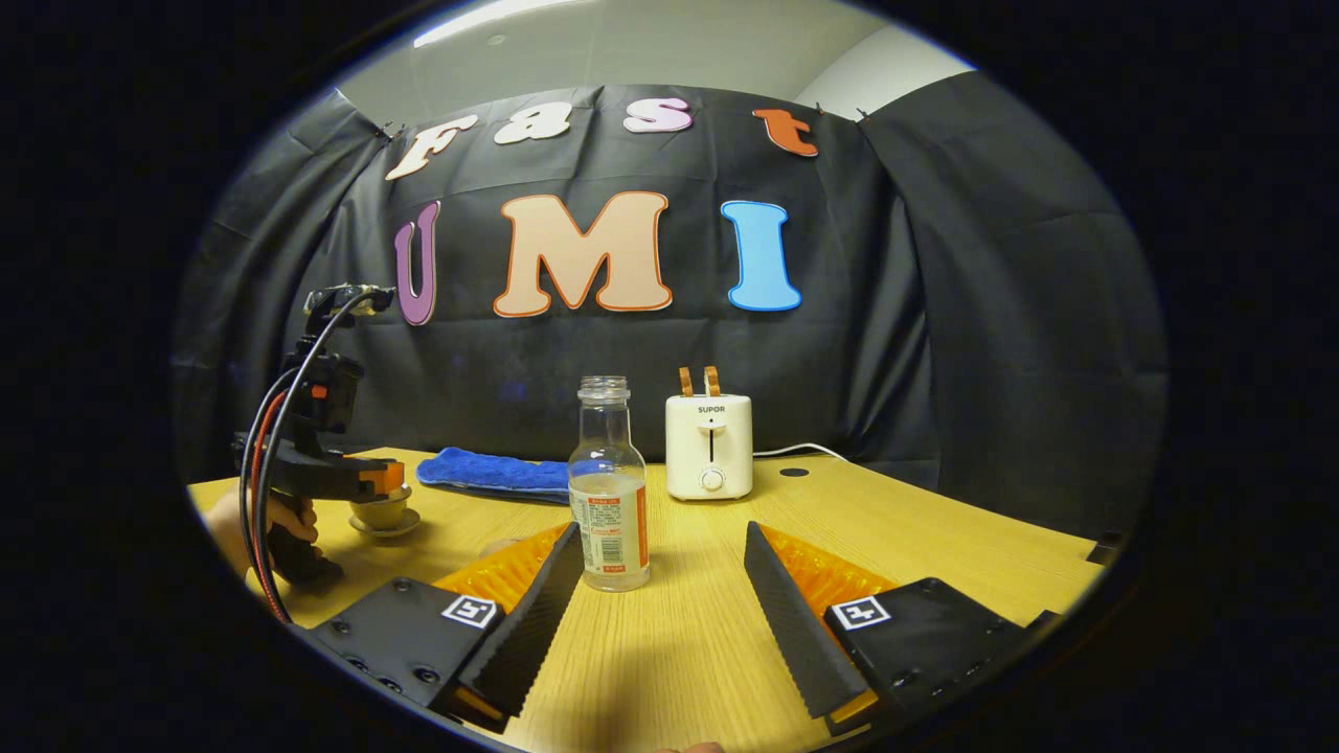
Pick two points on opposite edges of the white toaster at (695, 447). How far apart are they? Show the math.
True size: about 12.3 cm
Opposite edges: (665, 447), (751, 447)
Apparent size = 751 - 665 = 86 px
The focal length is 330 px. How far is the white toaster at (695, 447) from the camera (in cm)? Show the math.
Depth = focal length * true size / apparent size = 330 * 12.3 / 86 = 47.2 cm
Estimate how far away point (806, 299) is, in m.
0.68
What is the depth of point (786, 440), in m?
0.71
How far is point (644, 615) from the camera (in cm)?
20.1
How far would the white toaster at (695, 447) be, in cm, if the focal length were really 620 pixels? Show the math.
Depth = focal length * true size / apparent size = 620 * 12.3 / 86 = 88.7 cm
